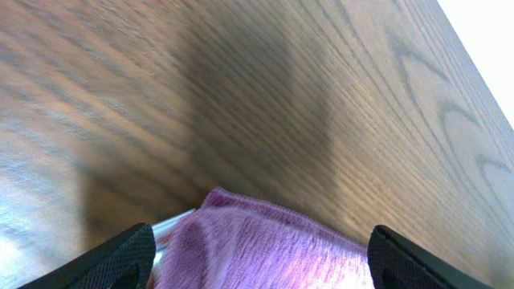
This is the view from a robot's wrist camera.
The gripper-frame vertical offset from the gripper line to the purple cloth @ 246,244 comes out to 0.04 m down.
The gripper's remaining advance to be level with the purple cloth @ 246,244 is 0.04 m.
